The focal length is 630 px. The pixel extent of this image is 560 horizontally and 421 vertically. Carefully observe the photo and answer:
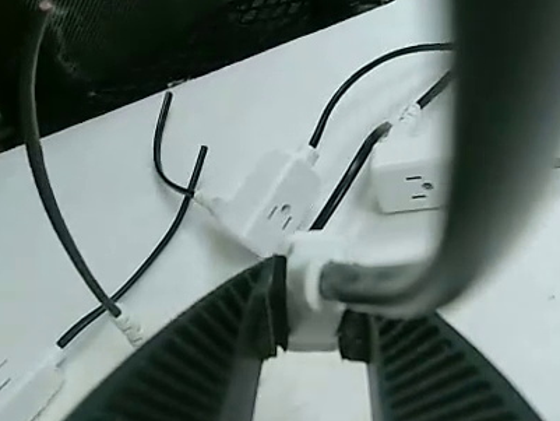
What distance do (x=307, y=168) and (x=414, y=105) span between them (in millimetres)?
65

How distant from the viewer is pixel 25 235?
0.391 metres

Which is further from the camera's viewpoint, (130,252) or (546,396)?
(130,252)

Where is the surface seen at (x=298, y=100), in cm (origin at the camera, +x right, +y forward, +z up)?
(1.1, 37.9, 6.7)

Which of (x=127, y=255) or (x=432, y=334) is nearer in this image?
(x=432, y=334)

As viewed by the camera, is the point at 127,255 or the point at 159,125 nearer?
the point at 127,255

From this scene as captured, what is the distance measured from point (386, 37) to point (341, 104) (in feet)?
0.198

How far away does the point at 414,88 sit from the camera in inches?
13.55

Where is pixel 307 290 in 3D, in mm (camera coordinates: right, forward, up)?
(6, 125, -16)

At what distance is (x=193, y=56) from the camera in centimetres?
67.9

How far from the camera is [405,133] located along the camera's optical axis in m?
0.293

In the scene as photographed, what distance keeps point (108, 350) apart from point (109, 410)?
22.7cm

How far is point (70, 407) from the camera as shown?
0.964 ft

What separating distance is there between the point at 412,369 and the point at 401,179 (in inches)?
7.15

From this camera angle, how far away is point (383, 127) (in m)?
0.326

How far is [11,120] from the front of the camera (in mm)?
809

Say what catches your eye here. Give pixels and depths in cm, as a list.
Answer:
- slim white connector (14, 396): 28.6 cm
- white plug (305, 276): 12.5 cm

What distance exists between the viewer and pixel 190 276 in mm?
318
